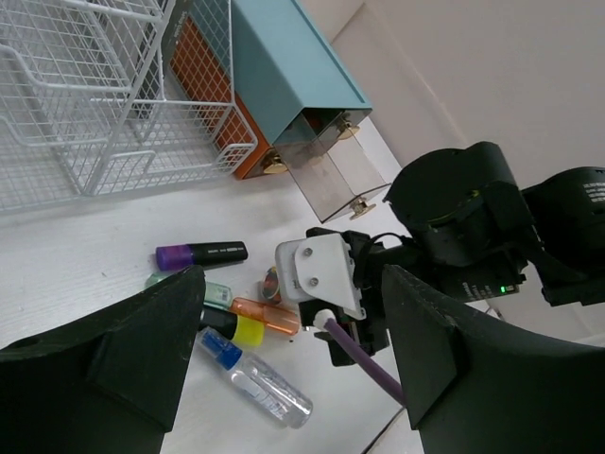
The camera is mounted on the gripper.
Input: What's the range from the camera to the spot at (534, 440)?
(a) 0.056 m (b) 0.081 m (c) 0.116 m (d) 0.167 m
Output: a
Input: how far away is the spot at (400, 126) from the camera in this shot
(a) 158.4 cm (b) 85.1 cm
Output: b
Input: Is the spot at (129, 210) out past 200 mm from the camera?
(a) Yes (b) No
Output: a
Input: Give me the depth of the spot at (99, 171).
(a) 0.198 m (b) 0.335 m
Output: b
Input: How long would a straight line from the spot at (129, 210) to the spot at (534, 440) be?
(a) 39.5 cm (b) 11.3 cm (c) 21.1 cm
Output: a
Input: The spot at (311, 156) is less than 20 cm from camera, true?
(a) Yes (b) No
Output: b
